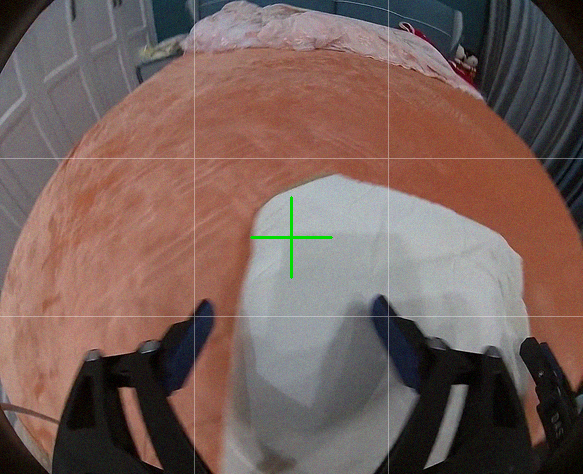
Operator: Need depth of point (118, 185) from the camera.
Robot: Approximately 26.7 cm
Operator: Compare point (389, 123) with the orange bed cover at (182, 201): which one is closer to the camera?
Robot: The orange bed cover at (182, 201)
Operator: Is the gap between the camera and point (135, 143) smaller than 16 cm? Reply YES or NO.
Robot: NO
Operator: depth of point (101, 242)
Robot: Approximately 21.5 cm
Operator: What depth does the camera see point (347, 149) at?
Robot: Approximately 31.6 cm
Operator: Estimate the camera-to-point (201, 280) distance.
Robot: Approximately 20.1 cm
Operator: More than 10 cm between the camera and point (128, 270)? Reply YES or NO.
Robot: YES
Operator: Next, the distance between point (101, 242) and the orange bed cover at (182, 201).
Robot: Approximately 13.0 cm
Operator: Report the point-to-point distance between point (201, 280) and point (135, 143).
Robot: Approximately 33.8 cm
